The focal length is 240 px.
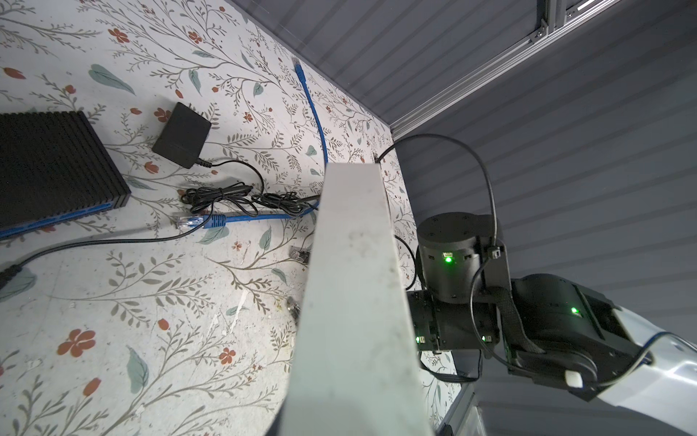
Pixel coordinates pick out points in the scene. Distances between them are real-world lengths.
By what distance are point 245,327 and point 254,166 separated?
18.5cm

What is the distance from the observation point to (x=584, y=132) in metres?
0.558

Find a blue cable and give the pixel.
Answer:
[264,217]

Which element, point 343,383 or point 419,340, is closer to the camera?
point 343,383

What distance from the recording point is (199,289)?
23.1 centimetres

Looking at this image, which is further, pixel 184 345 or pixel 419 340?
pixel 419 340

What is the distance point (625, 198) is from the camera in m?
0.510

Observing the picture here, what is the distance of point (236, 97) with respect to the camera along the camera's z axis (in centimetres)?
34.0

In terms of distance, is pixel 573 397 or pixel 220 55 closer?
pixel 220 55

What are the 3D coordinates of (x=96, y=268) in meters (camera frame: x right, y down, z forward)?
(-0.189, 0.035, 0.183)

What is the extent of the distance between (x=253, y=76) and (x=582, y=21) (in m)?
0.754

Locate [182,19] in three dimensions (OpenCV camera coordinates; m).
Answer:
(-0.211, -0.236, 0.310)

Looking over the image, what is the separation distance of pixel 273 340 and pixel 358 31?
56.7cm

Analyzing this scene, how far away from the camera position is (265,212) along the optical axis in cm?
31.7

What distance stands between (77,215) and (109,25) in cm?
19.1

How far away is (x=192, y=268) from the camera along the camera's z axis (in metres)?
0.233

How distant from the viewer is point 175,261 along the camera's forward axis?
0.224 meters

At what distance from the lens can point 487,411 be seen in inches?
24.95

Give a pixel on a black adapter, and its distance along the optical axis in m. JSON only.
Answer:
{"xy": [180, 133], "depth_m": 0.237}
